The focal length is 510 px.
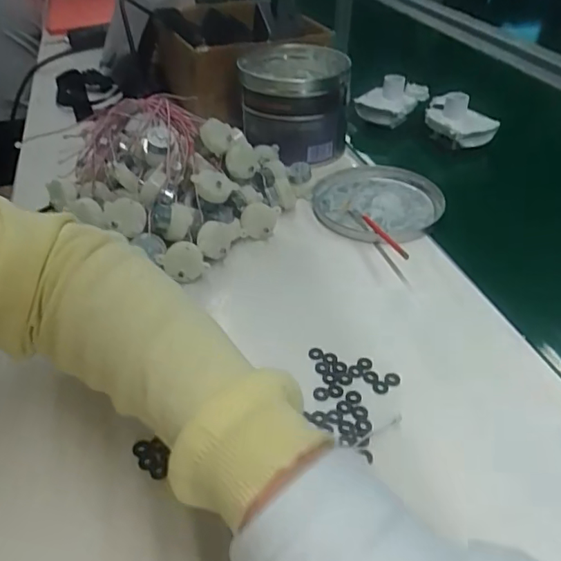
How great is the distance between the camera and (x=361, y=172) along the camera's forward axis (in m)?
0.577

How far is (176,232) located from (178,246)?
0.018 metres

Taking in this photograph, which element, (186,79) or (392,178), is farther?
(186,79)

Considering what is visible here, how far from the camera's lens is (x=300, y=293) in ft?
1.497

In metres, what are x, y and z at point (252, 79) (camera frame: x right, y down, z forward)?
(-0.030, -0.217, 0.555)

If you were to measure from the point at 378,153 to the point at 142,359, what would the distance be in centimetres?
57.7

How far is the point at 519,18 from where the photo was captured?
5.172 ft

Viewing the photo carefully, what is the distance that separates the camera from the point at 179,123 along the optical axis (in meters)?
0.492

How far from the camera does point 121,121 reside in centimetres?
49.7

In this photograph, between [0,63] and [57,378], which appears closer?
[57,378]

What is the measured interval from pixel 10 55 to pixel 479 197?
3.191 feet

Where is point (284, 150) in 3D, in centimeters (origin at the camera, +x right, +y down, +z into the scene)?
(0.4, -15.3, 60.7)

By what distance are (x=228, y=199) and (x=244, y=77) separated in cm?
16.8

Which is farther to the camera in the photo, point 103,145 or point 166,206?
point 103,145

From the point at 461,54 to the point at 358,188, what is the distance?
0.760m

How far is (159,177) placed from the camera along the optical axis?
0.440 m

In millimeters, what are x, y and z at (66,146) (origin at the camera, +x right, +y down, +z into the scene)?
(-209, -131, 502)

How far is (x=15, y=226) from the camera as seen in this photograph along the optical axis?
0.279m

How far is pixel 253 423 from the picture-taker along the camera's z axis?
0.209 meters

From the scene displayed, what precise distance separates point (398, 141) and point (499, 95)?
0.420m

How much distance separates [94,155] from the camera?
0.499 meters

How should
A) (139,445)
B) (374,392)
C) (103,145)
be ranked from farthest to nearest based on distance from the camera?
(103,145), (374,392), (139,445)

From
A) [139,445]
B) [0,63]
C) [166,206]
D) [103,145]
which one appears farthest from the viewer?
[0,63]
